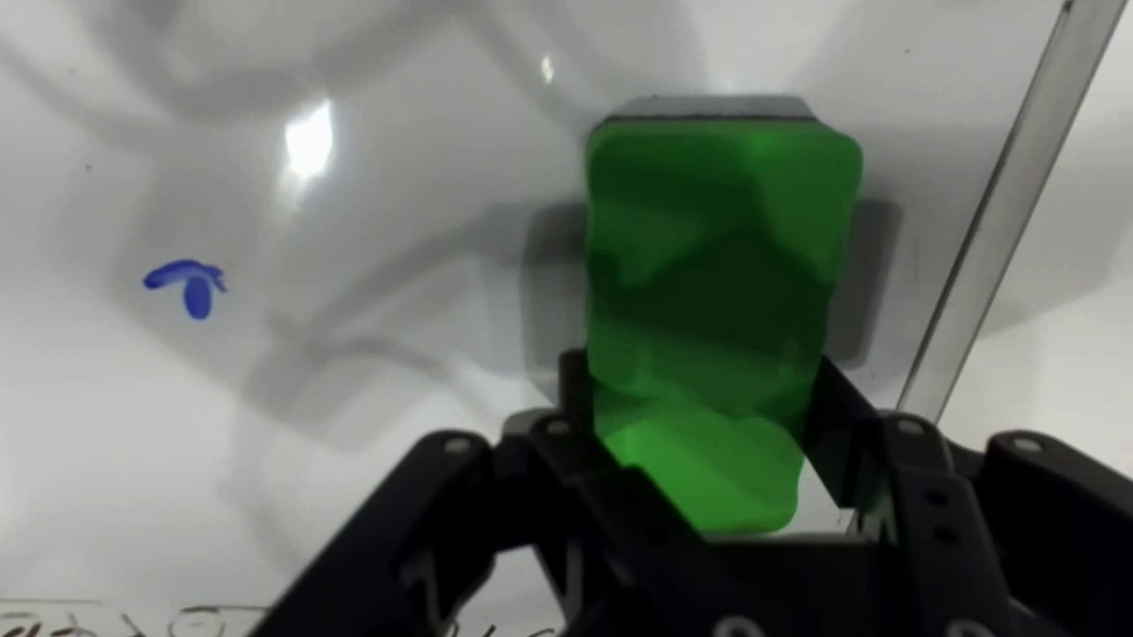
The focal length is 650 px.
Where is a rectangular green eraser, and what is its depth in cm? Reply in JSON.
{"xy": [722, 266], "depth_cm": 13.8}
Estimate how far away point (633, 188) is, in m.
0.13
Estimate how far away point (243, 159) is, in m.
0.15
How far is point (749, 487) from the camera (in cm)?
16.0
